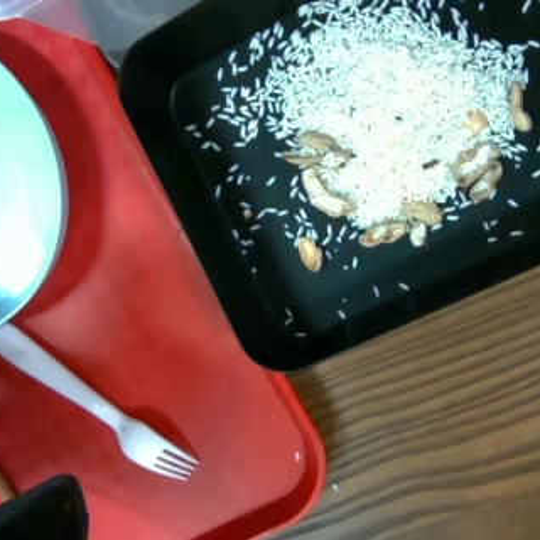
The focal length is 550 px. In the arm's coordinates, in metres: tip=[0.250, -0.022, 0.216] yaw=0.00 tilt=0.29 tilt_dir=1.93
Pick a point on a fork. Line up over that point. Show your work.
Fork: pixel (147, 449)
Going straight down, the gripper lands at: (390, 303)
Gap right in the picture ≈ -0.153 m
Gap up in the picture ≈ -0.098 m
Picture right, in the arm's axes = (cos(yaw), sin(yaw)) = (cos(0.00), sin(0.00)) = (1.000, 0.000)
Picture up, in the arm's axes = (-sin(yaw), cos(yaw)) = (0.000, 1.000)
Move = gap right × picture right + gap up × picture up = -0.153 × (1.000, 0.000) + (-0.098) × (0.000, 1.000) = (-0.153, -0.098) m
New position = tip + move = (0.250, -0.022) + (-0.153, -0.098) = (0.097, -0.120) m
Length of the move = √((-0.153)² + (-0.098)²) = 0.182 m
Lined up before moving (within 0.02 m)? 0.182 ≥ 0.02, so no
